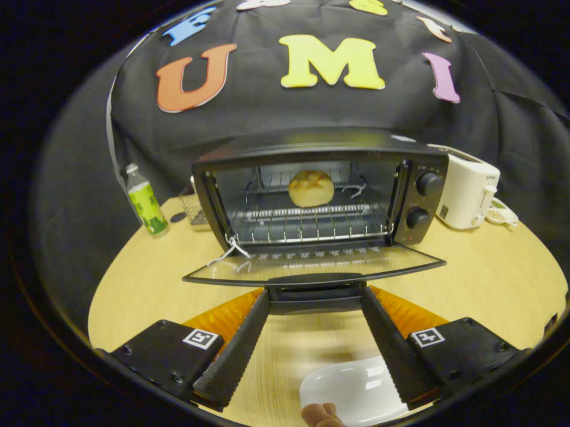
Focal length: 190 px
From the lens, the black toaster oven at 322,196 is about 362 millimeters away.
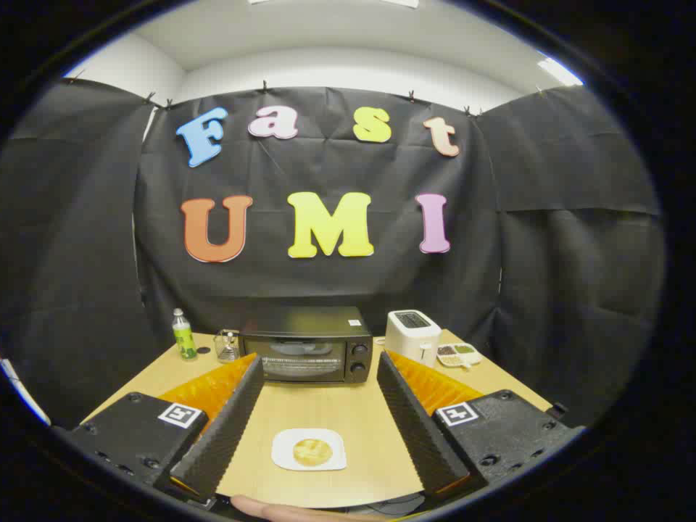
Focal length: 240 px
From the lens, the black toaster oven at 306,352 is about 515 millimeters away.
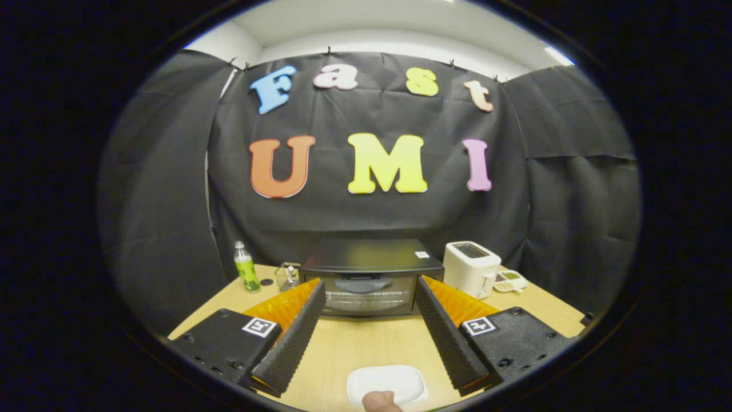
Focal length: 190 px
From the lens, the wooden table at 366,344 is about 329 millimeters away.
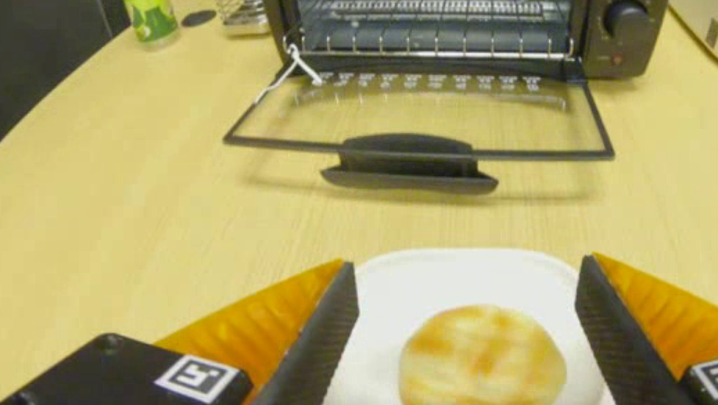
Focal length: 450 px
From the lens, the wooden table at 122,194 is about 344 millimeters away.
